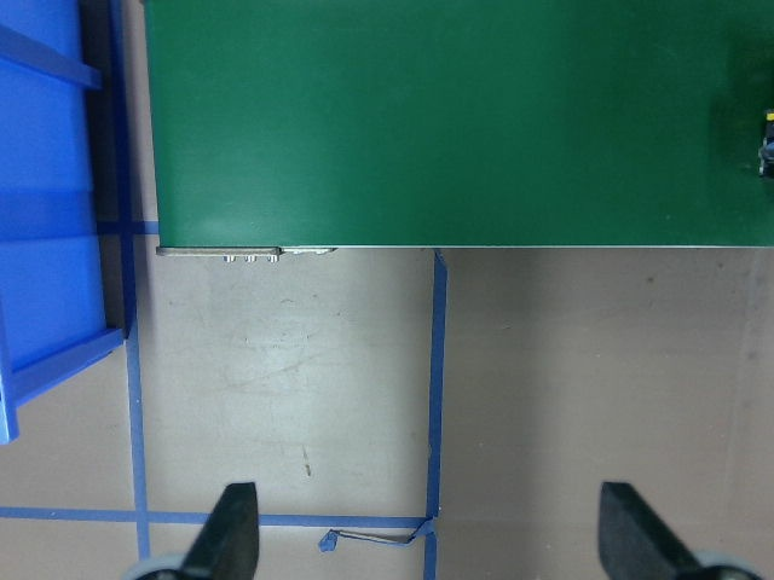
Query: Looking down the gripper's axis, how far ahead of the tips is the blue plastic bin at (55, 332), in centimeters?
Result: 20.6
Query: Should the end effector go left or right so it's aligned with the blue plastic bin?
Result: left
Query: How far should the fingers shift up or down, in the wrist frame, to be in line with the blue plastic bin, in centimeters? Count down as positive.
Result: -0.7
